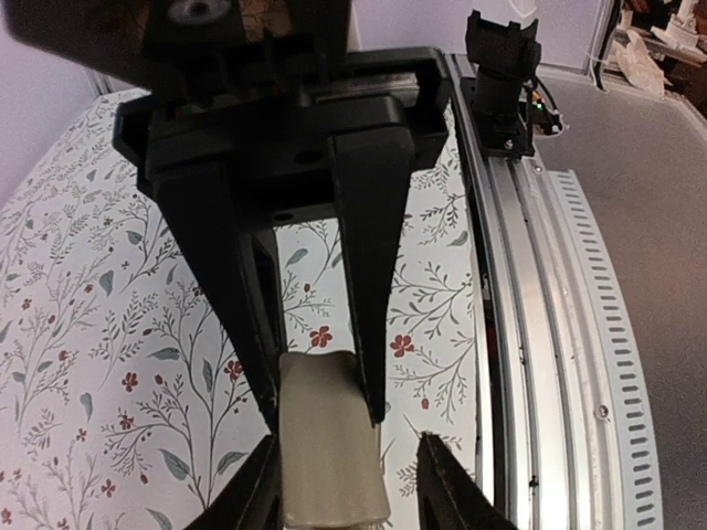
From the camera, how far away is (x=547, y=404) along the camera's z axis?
0.791 ft

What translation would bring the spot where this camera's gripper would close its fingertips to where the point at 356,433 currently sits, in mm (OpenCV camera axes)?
(1, -10, -9)

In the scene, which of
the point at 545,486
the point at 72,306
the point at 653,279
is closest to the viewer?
the point at 545,486

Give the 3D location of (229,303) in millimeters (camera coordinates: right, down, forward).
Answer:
(-30, 11, 91)

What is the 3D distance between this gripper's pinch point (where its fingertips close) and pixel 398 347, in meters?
0.191

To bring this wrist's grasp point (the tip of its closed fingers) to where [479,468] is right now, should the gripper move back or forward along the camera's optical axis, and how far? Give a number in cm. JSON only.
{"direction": "forward", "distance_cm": 12.9}

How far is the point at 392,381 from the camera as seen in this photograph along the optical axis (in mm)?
265

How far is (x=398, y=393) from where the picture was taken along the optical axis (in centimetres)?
25.8

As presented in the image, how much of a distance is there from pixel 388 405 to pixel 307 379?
0.176m

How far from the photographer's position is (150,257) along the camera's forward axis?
0.349 m

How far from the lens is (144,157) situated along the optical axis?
9.7 centimetres

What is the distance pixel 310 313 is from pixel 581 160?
38.0cm

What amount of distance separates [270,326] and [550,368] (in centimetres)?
24.5

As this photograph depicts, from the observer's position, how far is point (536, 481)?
21.0 cm

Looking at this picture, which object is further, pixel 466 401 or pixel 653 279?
pixel 653 279

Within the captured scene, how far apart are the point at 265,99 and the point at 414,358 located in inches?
9.02

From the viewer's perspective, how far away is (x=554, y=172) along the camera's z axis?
15.42 inches

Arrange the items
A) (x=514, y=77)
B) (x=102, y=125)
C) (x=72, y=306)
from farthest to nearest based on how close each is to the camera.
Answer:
(x=102, y=125)
(x=514, y=77)
(x=72, y=306)

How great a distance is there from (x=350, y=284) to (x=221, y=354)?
0.750 feet

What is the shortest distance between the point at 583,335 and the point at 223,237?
298mm

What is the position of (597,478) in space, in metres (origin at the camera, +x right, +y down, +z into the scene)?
(0.177, 0.157, 0.199)

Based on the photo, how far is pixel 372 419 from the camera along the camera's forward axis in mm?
97

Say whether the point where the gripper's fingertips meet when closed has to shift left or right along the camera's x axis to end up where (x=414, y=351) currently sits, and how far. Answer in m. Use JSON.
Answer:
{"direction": "right", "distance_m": 0.049}

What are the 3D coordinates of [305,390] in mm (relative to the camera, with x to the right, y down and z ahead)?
(-12, 34, 95)

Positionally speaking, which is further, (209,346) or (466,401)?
(209,346)

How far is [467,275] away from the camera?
317 mm

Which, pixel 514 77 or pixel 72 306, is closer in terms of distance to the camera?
pixel 72 306
